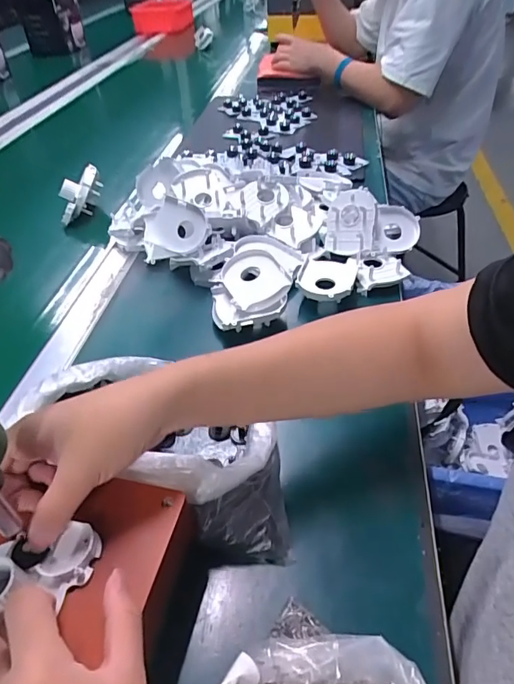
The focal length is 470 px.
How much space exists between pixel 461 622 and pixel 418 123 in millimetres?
980

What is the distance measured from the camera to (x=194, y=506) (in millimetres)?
325

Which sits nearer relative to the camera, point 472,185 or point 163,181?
point 163,181

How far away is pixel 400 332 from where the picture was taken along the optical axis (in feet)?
1.070

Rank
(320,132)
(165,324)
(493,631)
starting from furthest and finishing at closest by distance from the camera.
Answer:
(320,132) → (165,324) → (493,631)

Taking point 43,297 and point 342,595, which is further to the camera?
point 43,297

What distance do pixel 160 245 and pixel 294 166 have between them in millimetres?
320

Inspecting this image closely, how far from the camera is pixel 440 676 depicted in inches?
11.13

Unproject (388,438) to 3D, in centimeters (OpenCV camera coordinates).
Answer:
(11.5, 8.4, 40.9)

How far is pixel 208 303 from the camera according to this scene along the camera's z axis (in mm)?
581

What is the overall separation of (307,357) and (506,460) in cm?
69.1

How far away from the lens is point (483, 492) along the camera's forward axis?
549mm

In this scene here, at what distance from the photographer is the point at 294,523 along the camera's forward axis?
0.371m

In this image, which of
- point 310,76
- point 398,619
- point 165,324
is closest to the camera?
point 398,619

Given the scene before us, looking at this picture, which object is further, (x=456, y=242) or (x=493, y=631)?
(x=456, y=242)

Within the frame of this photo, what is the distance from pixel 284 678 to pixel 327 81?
3.683 ft

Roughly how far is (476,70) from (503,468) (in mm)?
764

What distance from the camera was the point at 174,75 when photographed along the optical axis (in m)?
1.905

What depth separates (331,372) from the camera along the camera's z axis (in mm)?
329

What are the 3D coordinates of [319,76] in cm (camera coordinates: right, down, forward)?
(14.4, -61.7, 108.9)

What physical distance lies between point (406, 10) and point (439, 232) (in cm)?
59.9

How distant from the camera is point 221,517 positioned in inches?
12.93

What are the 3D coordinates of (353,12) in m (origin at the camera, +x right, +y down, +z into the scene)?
(0.217, -0.744, 1.060)
